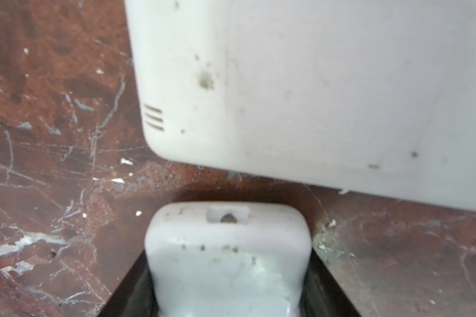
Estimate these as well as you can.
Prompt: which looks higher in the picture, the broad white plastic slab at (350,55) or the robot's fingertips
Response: the broad white plastic slab at (350,55)

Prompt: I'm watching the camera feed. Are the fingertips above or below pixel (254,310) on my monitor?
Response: above

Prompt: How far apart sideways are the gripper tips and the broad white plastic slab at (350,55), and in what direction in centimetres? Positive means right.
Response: 2.4

